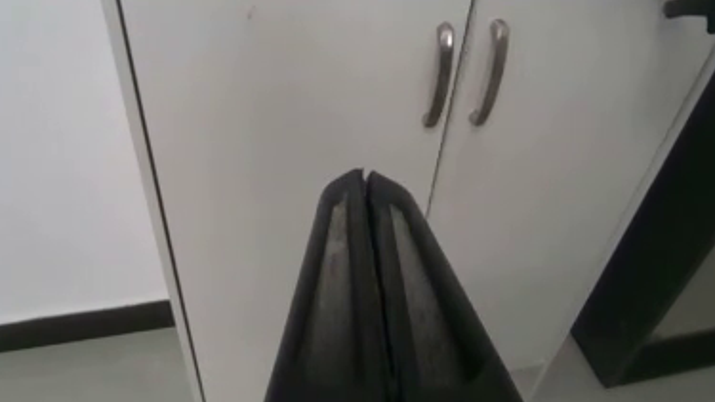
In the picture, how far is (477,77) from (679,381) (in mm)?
846

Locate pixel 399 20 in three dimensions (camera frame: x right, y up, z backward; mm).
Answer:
(28, 126, -442)

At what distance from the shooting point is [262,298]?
0.617 m

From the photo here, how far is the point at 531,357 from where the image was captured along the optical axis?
889 millimetres

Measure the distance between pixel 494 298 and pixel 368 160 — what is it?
0.305 metres

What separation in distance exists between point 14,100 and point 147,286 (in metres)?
0.383

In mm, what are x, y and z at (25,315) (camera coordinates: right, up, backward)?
(-525, -181, -950)

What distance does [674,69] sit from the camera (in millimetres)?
567

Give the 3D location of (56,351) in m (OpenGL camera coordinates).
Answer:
(-0.499, -0.249, -0.995)

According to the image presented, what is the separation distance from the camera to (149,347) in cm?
101.8

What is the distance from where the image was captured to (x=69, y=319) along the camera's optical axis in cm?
97.4

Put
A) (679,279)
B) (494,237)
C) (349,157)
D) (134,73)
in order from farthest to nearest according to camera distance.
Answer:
(679,279) > (494,237) > (349,157) > (134,73)

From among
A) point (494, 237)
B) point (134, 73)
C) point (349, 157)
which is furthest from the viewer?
point (494, 237)

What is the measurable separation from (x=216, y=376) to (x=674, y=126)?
1.773ft

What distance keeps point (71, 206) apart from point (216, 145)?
0.461 m

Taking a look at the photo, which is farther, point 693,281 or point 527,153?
point 693,281

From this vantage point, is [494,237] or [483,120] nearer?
[483,120]

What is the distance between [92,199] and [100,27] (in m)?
0.259

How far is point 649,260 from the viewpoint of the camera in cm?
90.0

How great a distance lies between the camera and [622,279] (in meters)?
0.964

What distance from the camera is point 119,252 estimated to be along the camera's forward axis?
91.5 cm

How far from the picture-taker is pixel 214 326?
0.627 meters

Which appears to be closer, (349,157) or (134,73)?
(134,73)
